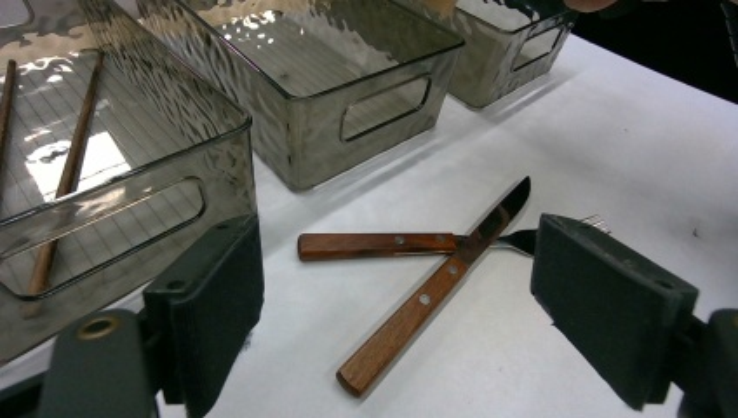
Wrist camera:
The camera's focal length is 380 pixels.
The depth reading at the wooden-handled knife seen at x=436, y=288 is 21.5 centimeters.
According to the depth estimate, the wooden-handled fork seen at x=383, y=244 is 23.1 centimeters from the camera.
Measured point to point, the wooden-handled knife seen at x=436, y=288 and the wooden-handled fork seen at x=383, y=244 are 4.1 centimeters apart.
